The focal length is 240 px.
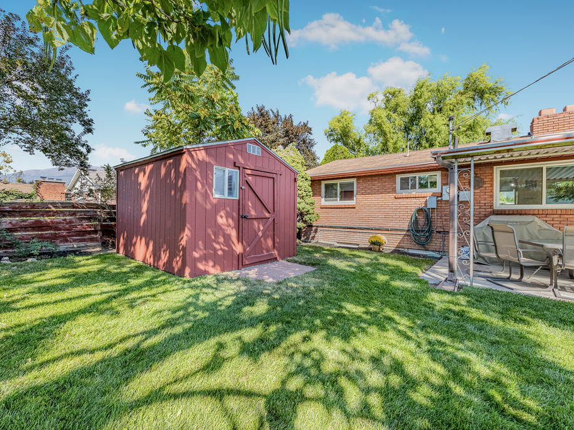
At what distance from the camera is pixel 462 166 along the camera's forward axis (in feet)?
22.0

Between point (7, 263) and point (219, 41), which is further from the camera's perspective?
point (7, 263)

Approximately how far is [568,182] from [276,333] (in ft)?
26.1

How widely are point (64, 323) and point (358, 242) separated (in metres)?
8.56

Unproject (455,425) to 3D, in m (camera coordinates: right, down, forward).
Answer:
(1.11, 1.39, 1.60)

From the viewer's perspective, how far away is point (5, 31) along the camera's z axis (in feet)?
20.1

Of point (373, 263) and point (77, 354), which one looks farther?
point (373, 263)

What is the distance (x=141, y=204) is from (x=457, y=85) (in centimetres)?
2639

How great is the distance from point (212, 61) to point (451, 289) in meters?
4.92

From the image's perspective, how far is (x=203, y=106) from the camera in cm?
792

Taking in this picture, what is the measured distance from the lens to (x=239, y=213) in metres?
5.65

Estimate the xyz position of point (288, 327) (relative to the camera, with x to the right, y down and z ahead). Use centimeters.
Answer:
(2, 134, 286)

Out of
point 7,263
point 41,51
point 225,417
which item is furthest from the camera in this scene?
point 41,51

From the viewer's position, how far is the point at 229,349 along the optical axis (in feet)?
7.84

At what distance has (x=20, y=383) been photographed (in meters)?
1.83

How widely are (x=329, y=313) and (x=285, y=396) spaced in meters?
1.59

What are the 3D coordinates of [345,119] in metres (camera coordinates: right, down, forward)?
(5.72, -9.34, 23.74)

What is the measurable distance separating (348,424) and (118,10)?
2.85m

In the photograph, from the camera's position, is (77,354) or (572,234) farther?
(572,234)

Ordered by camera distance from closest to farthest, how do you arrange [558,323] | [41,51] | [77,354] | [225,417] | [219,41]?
[219,41], [225,417], [77,354], [558,323], [41,51]

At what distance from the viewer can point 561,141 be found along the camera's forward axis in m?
3.74

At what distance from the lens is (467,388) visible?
1931 mm

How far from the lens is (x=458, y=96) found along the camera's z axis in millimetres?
20947
